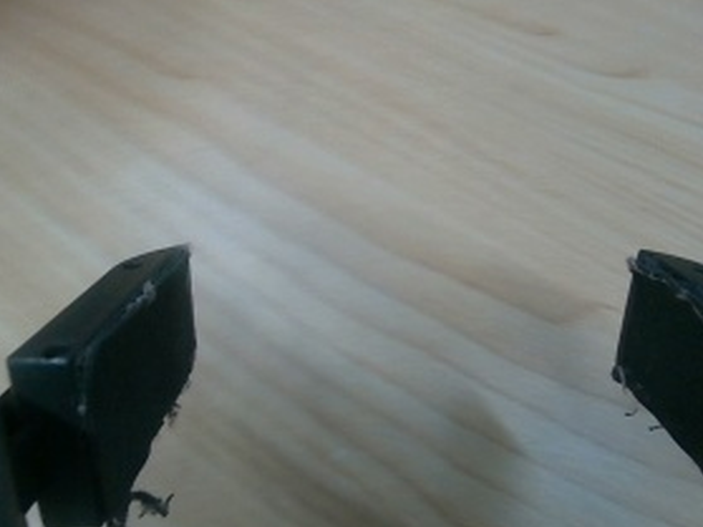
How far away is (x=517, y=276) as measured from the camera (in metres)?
0.142

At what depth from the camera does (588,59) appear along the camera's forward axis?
190mm

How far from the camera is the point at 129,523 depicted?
0.105 metres

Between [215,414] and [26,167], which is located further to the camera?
[26,167]

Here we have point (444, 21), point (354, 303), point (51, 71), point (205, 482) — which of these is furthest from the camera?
point (444, 21)

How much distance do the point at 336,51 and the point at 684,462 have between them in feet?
0.488

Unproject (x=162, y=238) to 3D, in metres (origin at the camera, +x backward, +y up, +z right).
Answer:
(-0.136, 0.006, -0.047)

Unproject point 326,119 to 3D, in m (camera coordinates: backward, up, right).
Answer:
(-0.161, 0.043, -0.007)

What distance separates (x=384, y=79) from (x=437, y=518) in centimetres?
12.6

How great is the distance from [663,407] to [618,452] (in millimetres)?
43

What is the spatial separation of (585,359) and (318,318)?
0.065 metres

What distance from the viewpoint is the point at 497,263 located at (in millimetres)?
143

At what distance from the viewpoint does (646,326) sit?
88 millimetres

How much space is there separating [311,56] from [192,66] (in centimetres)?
3.7

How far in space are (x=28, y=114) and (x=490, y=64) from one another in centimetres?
14.2

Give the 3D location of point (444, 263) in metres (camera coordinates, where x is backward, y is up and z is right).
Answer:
(-0.142, 0.000, 0.024)

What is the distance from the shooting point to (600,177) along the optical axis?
6.39 inches

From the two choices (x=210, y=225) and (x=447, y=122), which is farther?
(x=447, y=122)

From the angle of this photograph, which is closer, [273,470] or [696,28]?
[273,470]

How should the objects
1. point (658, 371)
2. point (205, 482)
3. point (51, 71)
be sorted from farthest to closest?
1. point (51, 71)
2. point (205, 482)
3. point (658, 371)

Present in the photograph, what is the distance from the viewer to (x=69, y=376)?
6.2 cm

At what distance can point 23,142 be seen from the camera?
0.146 m

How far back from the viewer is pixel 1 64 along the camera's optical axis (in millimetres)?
158
